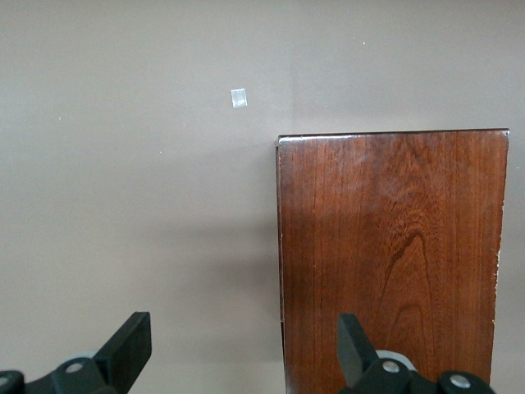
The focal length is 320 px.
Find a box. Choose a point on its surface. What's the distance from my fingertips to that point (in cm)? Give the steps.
Where the fingertips would meet: at (245, 320), depth ≈ 16.4 cm
Box: at (390, 255), depth ≈ 36.8 cm
Ahead = object depth - fingertip depth = 36.8 - 16.4 = 20.4 cm
Right of the fingertips ≈ 15.6 cm
Down from the fingertips ≈ 0.2 cm
Distance = √(ahead² + right² + down²) = √(20.4² + 15.6² + 0.2²) = 25.7 cm
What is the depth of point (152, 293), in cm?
59.6
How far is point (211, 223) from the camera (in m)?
0.577
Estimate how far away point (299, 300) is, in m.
0.376
